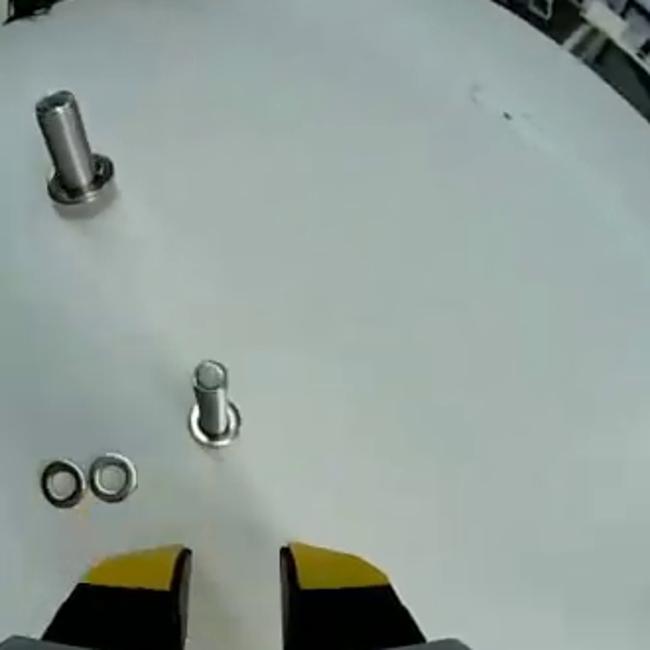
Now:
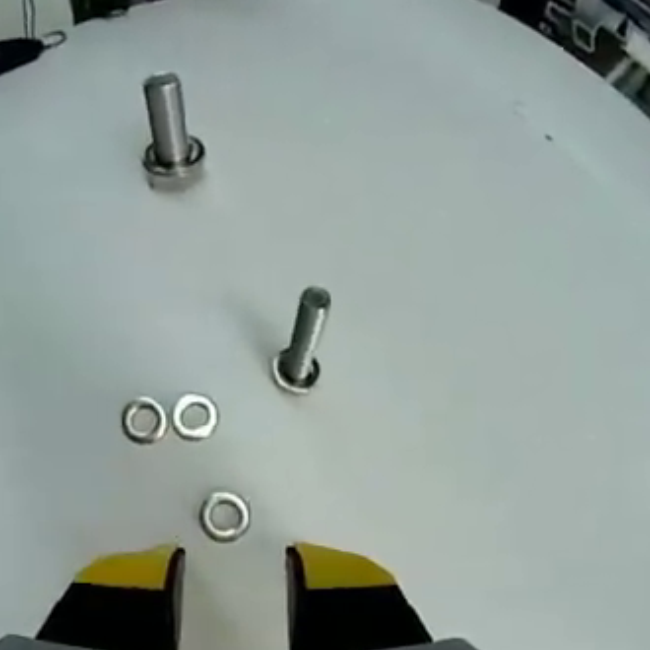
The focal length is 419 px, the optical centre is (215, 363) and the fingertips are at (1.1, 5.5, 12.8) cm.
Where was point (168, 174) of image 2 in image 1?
[74, 201]
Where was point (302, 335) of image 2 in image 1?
[208, 408]
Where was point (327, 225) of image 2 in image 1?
[254, 241]
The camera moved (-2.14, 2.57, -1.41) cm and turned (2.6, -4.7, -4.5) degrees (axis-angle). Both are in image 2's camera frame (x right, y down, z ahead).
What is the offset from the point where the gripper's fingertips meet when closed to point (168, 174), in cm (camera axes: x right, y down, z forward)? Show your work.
In image 1: (74, 201)
Lens distortion: too large to triangulate
Depth by eye ≈ 20.9 cm
Right of the camera ≈ -2.5 cm
Down from the camera ≈ -10.2 cm
From the fingertips = (right, down, depth) - fingertips = (-2.5, -10.2, 20.9) - (1.1, 5.5, 12.8) = (-3.6, -15.7, 8.1) cm
If I closed now, would that point be between the fingertips? no
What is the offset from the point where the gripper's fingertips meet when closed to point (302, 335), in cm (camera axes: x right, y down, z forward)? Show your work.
In image 1: (208, 408)
Lens distortion: small
With the camera's turn undone = (208, 408) rotated by (-2.6, 4.7, 4.5) degrees = (238, 428)
Shift in y = 428 - 335 = 93 px
Pixels from centre = 428 - 363 = 65 px
Depth = (focal length × move down - pixels from centre × move ahead) / shift = (419 × 2.57 - 65 × (-1.41)) / 93 = (1076.83 - (-91.65)) / 93 = 1168.48 / 93 = 12.6 cm
Right of the camera = (x - centre x) × depth / focal length = (302 - 215) × 12.6 / 419 = 2.6 cm
Down from the camera = (y - centre y) × depth / focal length = (335 - 363) × 12.6 / 419 = -0.8 cm
From the fingertips = (right, down, depth) - fingertips = (2.6, -0.8, 12.6) - (1.1, 5.5, 12.8) = (1.5, -6.3, -0.2) cm
If I closed now, would that point be between the fingertips? no
